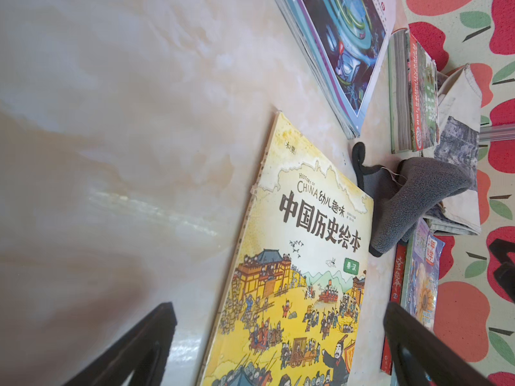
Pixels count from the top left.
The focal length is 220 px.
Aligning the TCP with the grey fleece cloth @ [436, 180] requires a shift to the right.
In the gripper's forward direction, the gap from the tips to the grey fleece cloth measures 0.18 m.
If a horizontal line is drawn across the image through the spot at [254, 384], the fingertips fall above it.
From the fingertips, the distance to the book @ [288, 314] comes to 0.09 m.
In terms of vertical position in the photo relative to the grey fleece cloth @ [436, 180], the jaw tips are further down.
